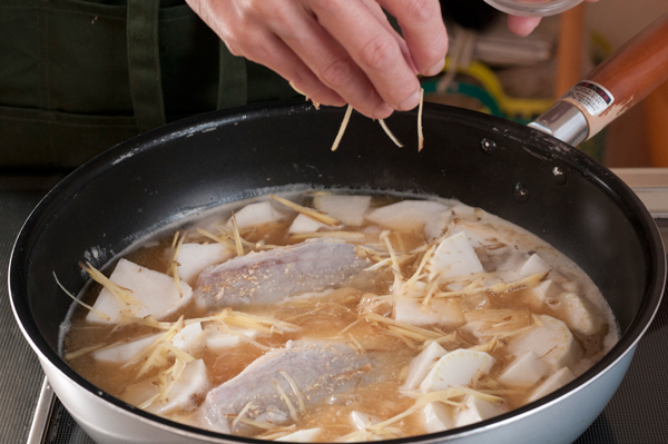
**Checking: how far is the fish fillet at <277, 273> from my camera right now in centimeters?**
43.5

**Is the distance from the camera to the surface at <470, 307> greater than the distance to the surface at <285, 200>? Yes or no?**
No

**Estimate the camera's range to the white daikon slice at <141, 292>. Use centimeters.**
43.2

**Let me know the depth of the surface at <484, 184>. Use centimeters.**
47.4

